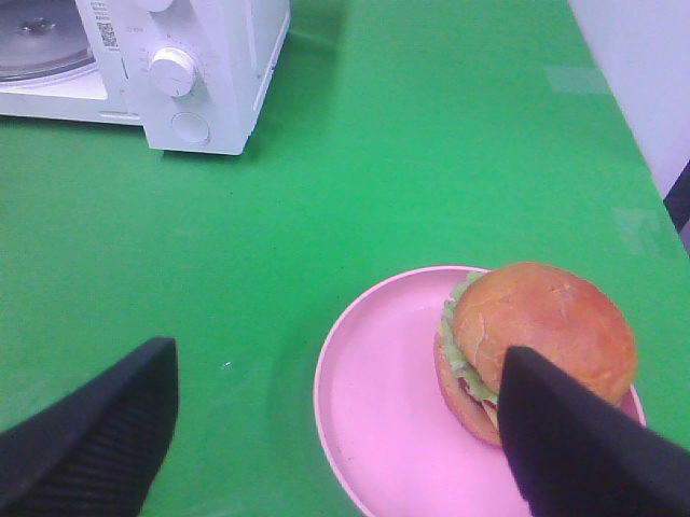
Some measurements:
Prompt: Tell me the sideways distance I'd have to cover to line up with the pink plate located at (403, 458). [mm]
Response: right: 41 mm

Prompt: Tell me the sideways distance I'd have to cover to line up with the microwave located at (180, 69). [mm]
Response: left: 125 mm

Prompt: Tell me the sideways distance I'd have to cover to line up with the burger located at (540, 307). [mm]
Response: right: 111 mm

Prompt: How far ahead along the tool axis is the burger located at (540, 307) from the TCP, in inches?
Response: 6.4 in

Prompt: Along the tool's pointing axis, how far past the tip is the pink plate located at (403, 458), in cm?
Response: 17.5 cm

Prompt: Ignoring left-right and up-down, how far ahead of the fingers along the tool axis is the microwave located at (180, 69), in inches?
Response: 14.1 in

